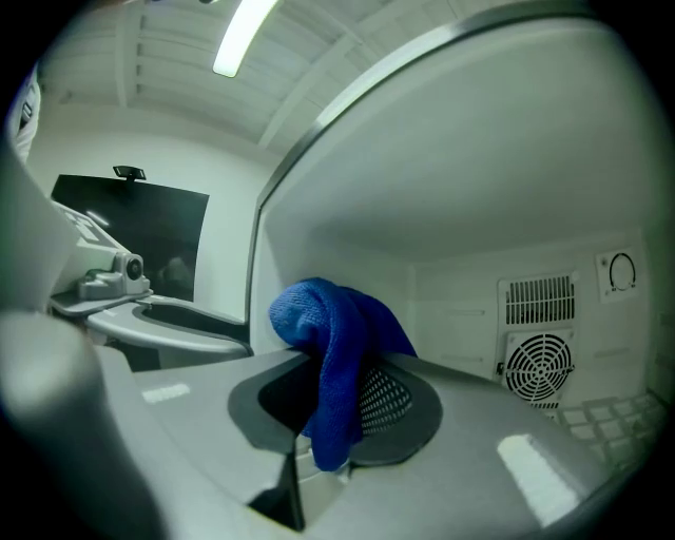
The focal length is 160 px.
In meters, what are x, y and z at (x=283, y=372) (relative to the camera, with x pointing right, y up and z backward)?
(-0.026, -0.047, -0.061)

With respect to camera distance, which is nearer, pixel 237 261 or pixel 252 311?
pixel 252 311

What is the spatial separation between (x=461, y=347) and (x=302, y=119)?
2172mm

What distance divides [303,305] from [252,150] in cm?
212.5

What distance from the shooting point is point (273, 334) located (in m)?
0.102

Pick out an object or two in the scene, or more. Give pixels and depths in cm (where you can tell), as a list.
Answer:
- blue cloth (338, 338): 8.0 cm
- round fan grille (535, 366)

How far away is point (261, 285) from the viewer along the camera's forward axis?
0.316ft

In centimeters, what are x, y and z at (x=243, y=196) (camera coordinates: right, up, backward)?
(-95.3, 68.1, -134.4)

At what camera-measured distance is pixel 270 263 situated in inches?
4.00

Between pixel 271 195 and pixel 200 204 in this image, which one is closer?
pixel 271 195

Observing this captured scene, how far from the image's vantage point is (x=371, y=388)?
0.074 m

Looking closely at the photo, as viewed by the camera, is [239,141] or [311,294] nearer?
[311,294]

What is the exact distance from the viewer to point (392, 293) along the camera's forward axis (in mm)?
197

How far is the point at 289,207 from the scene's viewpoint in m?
0.089

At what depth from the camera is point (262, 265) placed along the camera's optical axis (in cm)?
9.8

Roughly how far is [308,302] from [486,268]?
0.674 ft

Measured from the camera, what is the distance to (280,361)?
0.233 feet

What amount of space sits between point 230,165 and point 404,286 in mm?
1909
